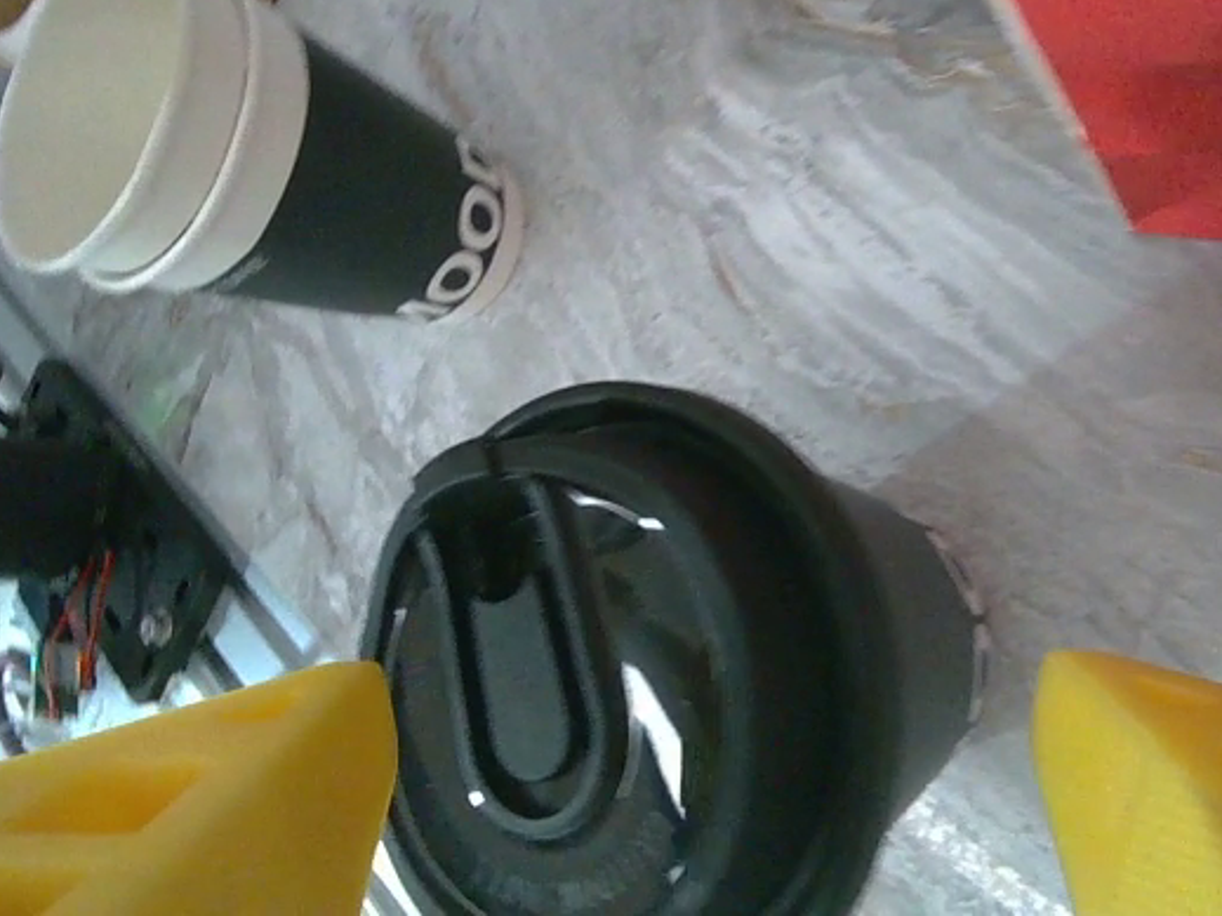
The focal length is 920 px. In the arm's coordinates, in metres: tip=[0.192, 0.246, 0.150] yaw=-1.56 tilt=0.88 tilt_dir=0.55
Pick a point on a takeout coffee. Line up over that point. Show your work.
Takeout coffee: pixel (655, 660)
Where the gripper would land: (784, 688)
Offset right in the picture ≈ -0.017 m
Offset up in the picture ≈ 0.003 m
Picture right, in the arm's axes = (cos(yaw), sin(yaw)) = (cos(-1.56), sin(-1.56)) = (0.011, -1.000)
Picture up, in the arm's axes = (-sin(yaw), cos(yaw)) = (1.000, 0.011)
Move = offset right · picture right + offset up · picture up = -0.017 · (0.011, -1.000) + 0.003 · (1.000, 0.011) = (0.003, 0.017) m
Goal = tip + move = (0.192, 0.246) + (0.003, 0.017) = (0.195, 0.263) m
Length of the move = √(0.003² + 0.017²) = 0.017 m
Already lined up (within 0.02 m)? 0.017 < 0.02, so yes
